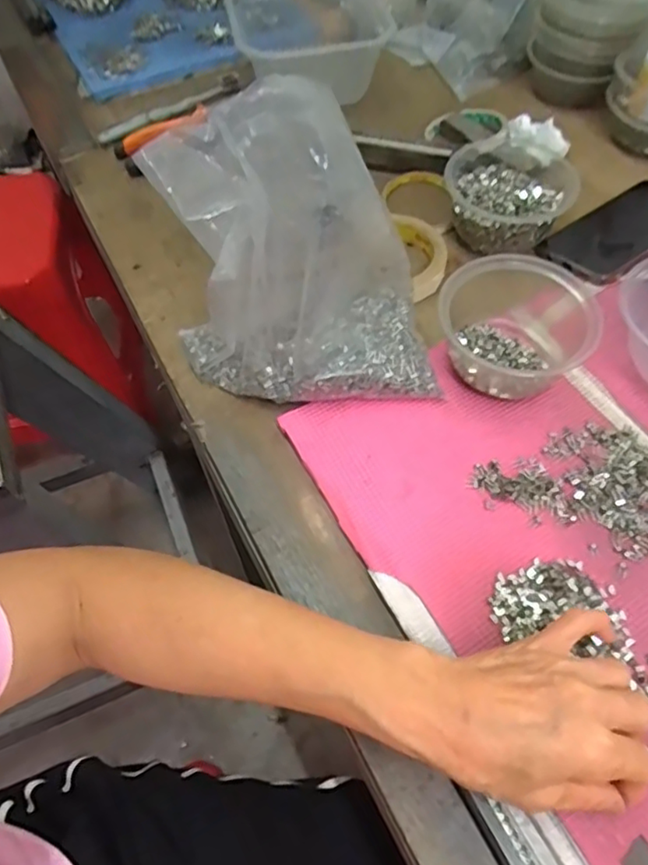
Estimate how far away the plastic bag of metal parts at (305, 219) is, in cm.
43.6
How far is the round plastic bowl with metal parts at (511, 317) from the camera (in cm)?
48.0
